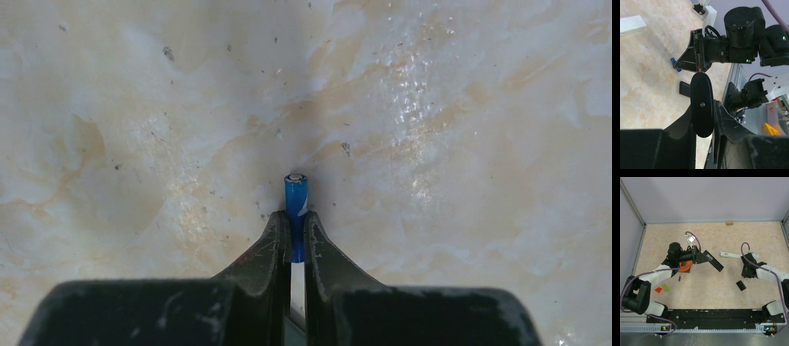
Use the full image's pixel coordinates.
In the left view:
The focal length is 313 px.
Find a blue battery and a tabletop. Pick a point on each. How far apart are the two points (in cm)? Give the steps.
Blue battery: at (295, 189), depth ≈ 13.8 cm
Tabletop: at (468, 107), depth ≈ 12.9 cm
Offset in the image plane ≈ 8.0 cm
Depth offset = 13.8 - 12.9 = 0.9 cm
Distance = √(offset in the image plane² + depth offset²) = √(8.0² + 0.9²) = 8.1 cm
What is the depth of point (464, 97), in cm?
12.8
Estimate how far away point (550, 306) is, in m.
0.162
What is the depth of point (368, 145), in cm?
13.7
